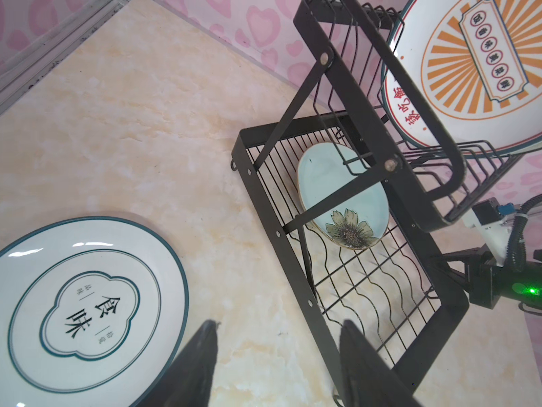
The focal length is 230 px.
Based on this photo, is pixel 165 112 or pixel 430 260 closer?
pixel 165 112

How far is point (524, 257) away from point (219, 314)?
0.440 m

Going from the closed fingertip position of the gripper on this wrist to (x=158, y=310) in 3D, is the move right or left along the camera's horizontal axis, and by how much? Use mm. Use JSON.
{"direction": "left", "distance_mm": 137}

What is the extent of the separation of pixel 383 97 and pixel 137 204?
33.5 centimetres

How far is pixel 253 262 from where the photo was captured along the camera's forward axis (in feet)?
1.147

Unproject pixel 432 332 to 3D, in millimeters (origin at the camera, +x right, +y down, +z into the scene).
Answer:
(278, 207, 385)

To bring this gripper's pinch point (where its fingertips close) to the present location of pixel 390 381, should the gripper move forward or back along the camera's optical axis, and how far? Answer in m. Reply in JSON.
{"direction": "back", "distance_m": 0.033}

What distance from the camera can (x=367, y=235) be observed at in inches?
15.97

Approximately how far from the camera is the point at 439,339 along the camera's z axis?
366mm

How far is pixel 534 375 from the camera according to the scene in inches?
20.06

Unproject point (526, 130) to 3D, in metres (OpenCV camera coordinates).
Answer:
(0.246, -0.065, 0.211)

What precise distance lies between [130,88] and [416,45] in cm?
40.7

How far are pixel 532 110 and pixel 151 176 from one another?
1.457ft

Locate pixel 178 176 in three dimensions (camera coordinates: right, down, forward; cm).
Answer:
(-14.2, -3.8, 35.1)

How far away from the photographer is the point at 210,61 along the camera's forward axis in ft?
1.506

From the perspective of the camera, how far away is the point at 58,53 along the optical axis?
0.363m

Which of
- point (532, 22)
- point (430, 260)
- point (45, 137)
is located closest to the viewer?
point (532, 22)

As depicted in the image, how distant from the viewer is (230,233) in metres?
0.351

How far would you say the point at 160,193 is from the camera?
0.333 m

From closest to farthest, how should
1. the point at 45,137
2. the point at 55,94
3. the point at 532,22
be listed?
the point at 532,22 → the point at 45,137 → the point at 55,94

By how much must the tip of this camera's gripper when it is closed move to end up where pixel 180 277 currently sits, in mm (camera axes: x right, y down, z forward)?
(-114, 35, 191)

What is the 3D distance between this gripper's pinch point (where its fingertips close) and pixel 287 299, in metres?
0.270

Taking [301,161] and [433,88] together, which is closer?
[433,88]

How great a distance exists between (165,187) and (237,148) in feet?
0.393

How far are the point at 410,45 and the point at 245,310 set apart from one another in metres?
0.366

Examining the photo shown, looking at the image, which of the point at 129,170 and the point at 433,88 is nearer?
the point at 433,88

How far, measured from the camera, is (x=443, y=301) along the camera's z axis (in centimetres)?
42.8
